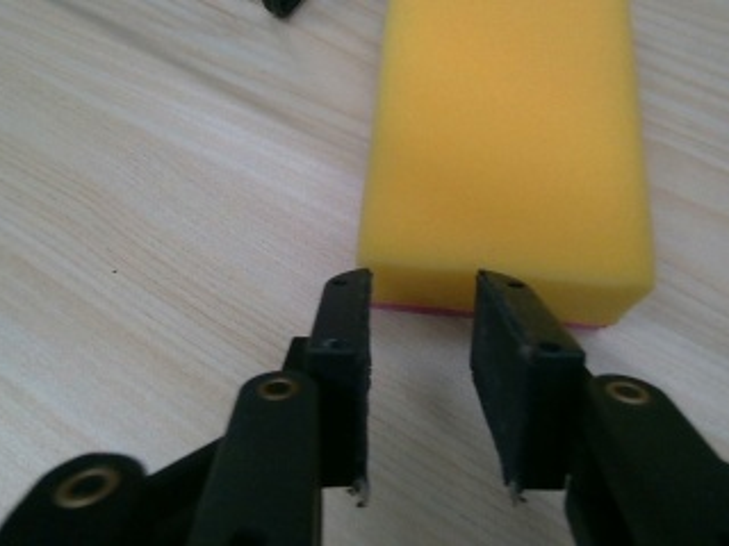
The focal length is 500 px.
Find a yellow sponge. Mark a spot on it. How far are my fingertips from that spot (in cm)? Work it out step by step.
Where the fingertips would meet: pixel (412, 301), depth ≈ 11.2 cm
Yellow sponge: pixel (506, 176), depth ≈ 12.0 cm
Ahead = object depth − fingertip depth = 12.0 − 11.2 = 0.8 cm
Right of the fingertips ≈ 2.4 cm
Down from the fingertips ≈ -3.0 cm
Straight-line distance = √(ahead² + right² + down²) = √(0.8² + 2.4² + (-3.0)²) = 3.9 cm
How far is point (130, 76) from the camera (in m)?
0.17
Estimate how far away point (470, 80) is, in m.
0.13
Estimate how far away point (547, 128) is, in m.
0.12
